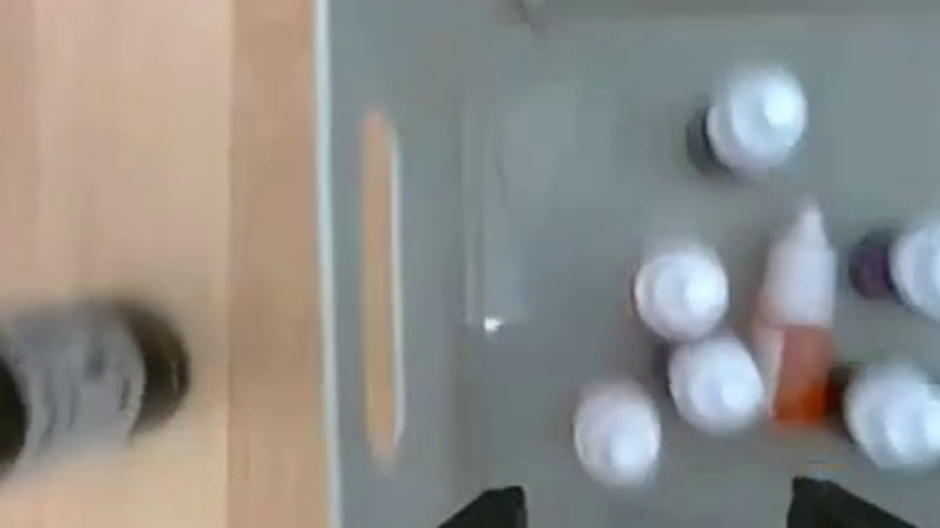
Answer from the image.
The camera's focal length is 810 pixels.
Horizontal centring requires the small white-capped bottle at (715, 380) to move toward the left.
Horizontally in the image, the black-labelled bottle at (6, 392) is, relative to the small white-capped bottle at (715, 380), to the left.
